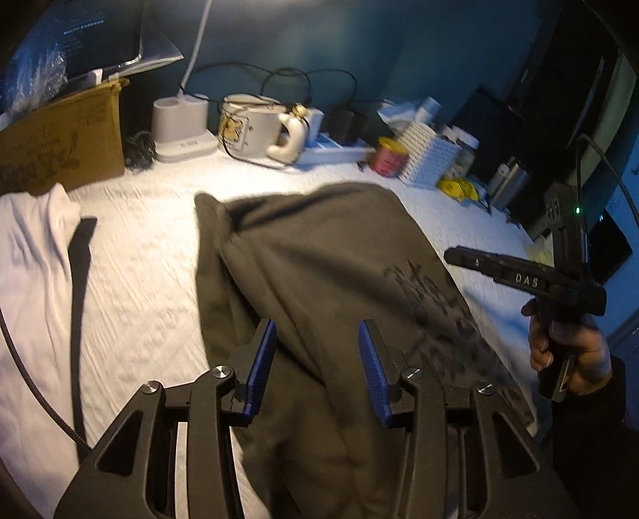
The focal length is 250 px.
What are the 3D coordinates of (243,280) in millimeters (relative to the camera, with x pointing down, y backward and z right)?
(13, -181, -57)

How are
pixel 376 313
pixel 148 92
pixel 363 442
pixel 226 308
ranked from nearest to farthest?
pixel 363 442 → pixel 226 308 → pixel 376 313 → pixel 148 92

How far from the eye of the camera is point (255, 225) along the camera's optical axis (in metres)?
0.23

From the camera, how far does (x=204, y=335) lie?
15.9 cm

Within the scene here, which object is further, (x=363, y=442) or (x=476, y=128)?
(x=476, y=128)

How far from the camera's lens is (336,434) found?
5.23 inches

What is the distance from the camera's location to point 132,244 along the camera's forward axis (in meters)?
0.18

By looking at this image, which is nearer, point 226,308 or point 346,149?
point 226,308

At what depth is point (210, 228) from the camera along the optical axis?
0.702ft

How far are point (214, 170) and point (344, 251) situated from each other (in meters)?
0.21

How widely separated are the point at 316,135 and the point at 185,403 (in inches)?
17.17

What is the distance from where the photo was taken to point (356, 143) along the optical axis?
0.42 metres

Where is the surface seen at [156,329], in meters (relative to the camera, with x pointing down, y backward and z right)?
(0.049, -0.151, -0.121)

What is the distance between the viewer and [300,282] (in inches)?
7.56

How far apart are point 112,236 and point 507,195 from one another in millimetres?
826

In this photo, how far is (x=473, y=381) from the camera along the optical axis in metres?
0.18

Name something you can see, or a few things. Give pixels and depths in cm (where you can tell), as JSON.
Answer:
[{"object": "white textured cover", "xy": [148, 259], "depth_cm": 18.2}, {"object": "dark strip", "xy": [82, 280]}, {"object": "white garment", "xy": [36, 248]}, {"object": "dark olive garment", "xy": [320, 255], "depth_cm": 20.8}]

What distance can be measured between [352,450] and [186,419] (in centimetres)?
11.0
